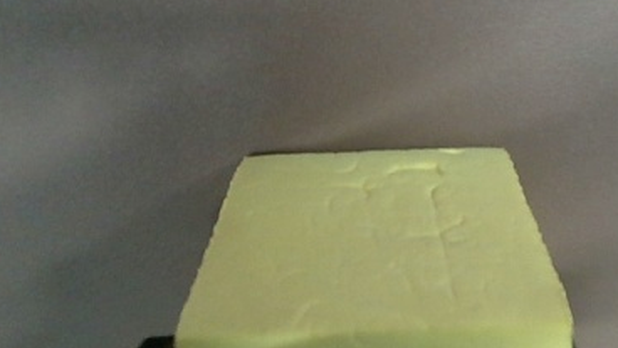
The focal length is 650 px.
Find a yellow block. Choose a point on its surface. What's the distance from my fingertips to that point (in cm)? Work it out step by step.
Where the fingertips would meet: pixel (359, 347), depth ~ 16.4 cm
Yellow block: pixel (373, 343), depth ~ 9.9 cm
Forward = object depth - fingertip depth = 9.9 - 16.4 = -6.5 cm
Right of the fingertips ~ 0.6 cm
Down from the fingertips ~ -2.4 cm
Distance = sqrt(forward**2 + right**2 + down**2) = sqrt((-6.5)**2 + 0.6**2 + (-2.4)**2) = 7.0 cm
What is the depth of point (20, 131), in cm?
14.5
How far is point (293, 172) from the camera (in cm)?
14.1
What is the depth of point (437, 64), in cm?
14.3
